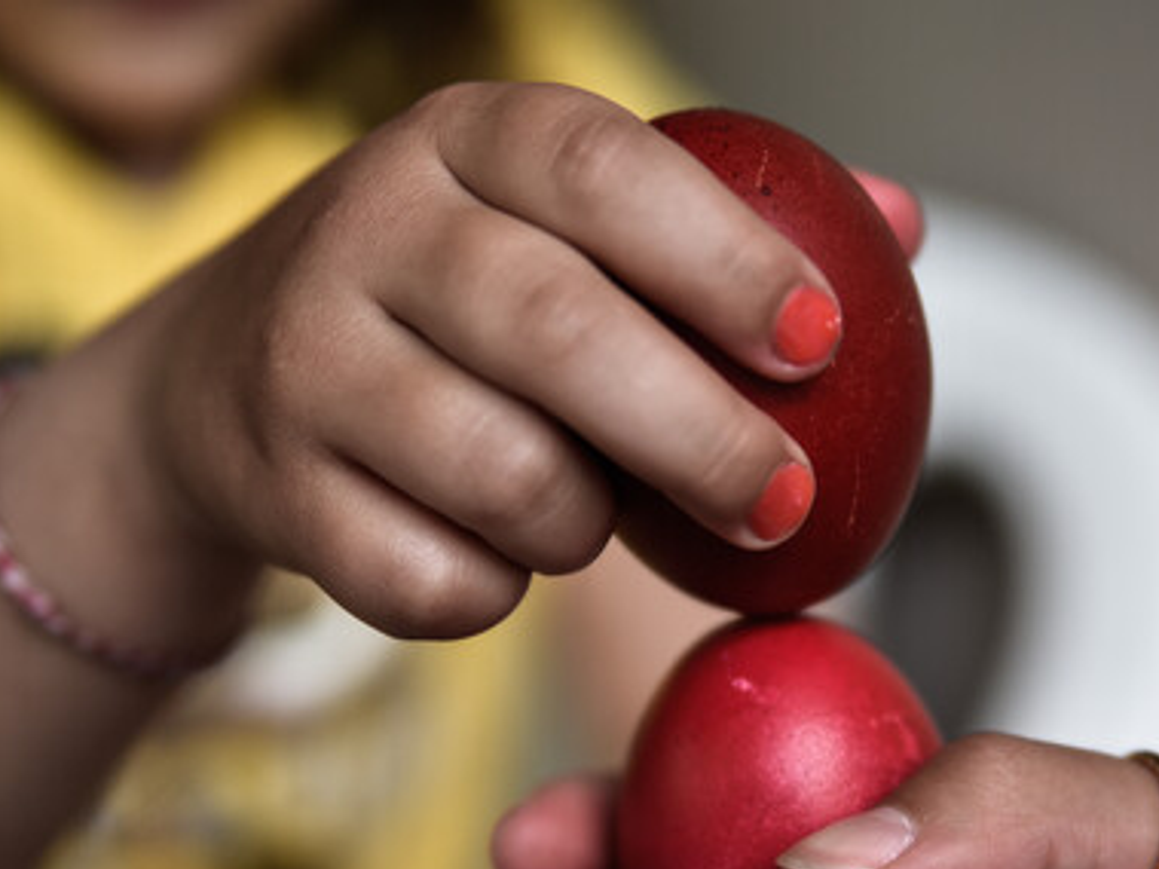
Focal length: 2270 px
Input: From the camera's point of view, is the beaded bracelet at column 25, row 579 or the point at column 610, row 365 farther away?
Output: The beaded bracelet at column 25, row 579.
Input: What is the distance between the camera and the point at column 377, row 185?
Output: 23.2 cm.
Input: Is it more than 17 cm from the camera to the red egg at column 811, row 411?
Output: Yes.
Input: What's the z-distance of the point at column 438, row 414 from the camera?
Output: 22.5 cm.
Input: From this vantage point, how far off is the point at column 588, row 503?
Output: 23.1 cm.
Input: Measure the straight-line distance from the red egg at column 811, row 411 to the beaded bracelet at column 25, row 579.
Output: 10.6 cm.
